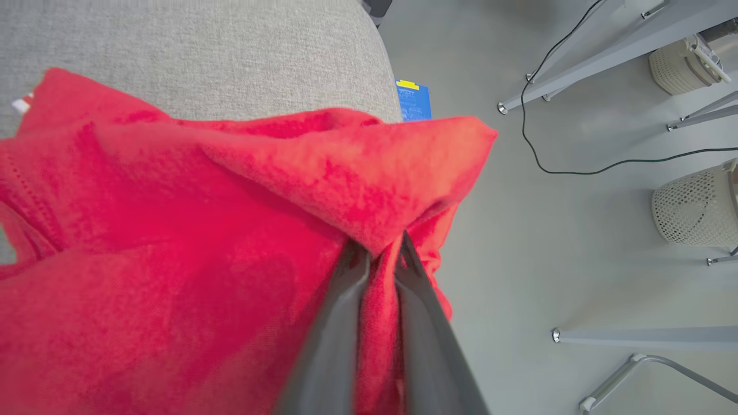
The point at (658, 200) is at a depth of 42 inches.
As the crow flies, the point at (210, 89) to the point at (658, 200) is 60 inches.
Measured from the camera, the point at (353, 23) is 11 inches away.
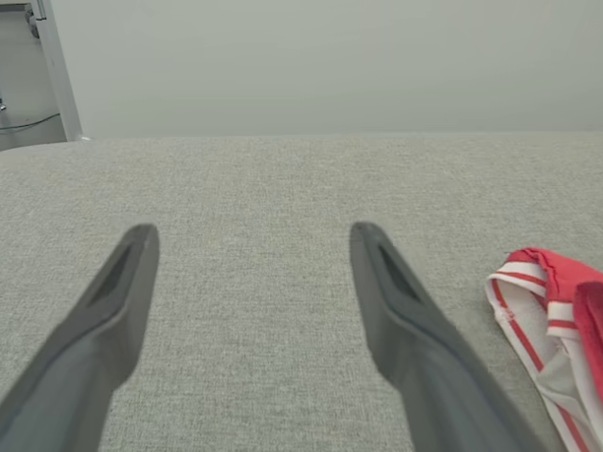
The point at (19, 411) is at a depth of 2 inches.
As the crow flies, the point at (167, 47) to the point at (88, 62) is 5 inches.
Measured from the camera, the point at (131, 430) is 8 inches away.
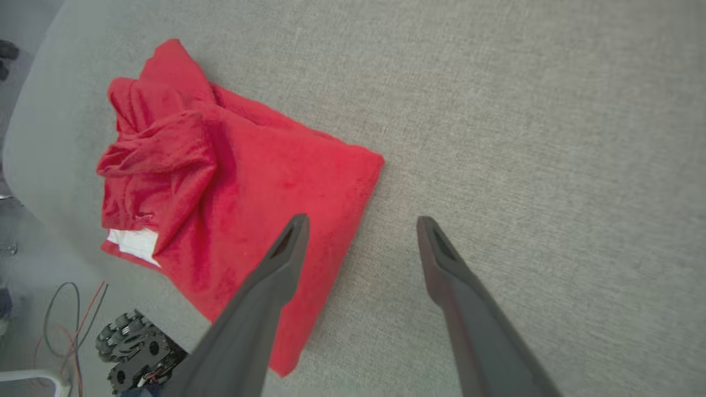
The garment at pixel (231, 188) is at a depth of 7 inches.
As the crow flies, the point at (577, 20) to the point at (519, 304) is 7 inches.
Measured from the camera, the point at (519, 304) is 6 inches away.
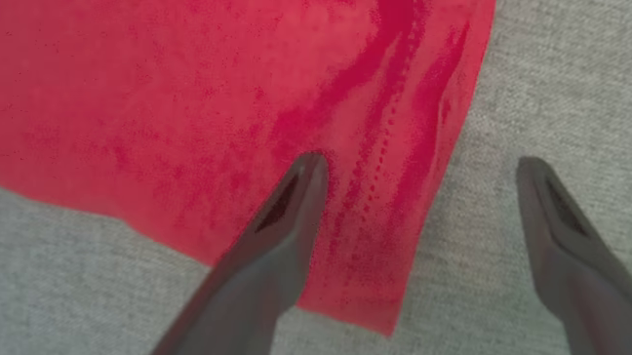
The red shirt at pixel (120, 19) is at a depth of 5 inches.
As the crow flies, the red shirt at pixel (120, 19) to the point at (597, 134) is 5 inches.
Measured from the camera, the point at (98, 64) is 5 inches away.
